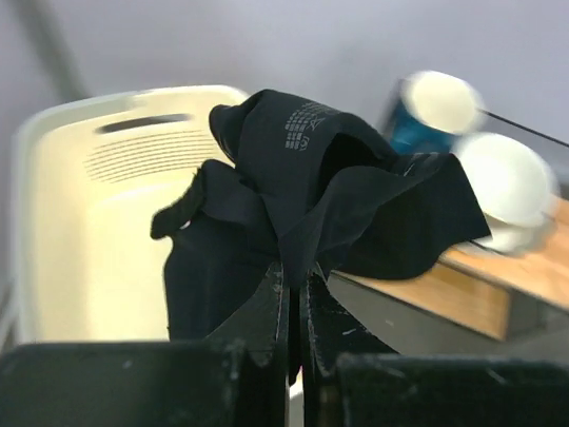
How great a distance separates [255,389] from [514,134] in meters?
0.531

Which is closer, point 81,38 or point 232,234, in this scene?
point 232,234

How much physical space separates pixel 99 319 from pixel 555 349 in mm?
666

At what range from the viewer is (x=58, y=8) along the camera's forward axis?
0.589 meters

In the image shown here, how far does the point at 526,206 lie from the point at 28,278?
1.683 ft

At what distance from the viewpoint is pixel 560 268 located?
0.485 metres

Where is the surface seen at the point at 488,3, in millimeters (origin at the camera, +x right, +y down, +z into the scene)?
(260, -267, 516)

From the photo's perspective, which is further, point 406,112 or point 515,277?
point 515,277

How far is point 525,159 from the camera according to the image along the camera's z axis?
45.8cm

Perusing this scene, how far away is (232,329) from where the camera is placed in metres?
0.085

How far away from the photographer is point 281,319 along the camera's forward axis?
0.090 meters

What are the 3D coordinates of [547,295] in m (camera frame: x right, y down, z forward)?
(0.306, 0.096, 0.466)

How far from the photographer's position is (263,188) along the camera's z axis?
161 mm

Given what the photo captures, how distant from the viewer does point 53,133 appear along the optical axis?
0.487m

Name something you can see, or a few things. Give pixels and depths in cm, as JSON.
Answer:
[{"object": "bra", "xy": [315, 190], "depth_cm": 14.7}]

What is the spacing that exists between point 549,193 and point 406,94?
0.631 feet

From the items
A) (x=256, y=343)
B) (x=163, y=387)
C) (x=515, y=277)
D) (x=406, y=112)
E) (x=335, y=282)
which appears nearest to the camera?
(x=163, y=387)

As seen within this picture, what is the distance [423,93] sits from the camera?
43.1 centimetres
